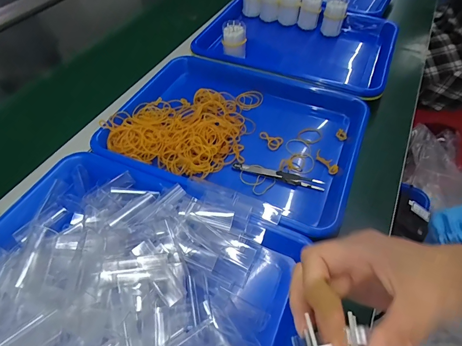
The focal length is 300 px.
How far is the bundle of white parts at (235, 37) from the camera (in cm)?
51.3
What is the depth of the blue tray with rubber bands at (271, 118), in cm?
44.5
